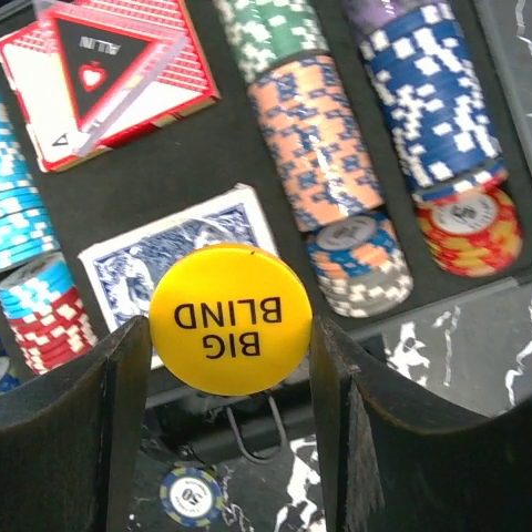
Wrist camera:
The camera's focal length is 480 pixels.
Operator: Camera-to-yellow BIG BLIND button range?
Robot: 14 centimeters
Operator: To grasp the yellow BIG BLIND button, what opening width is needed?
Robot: 5 centimeters
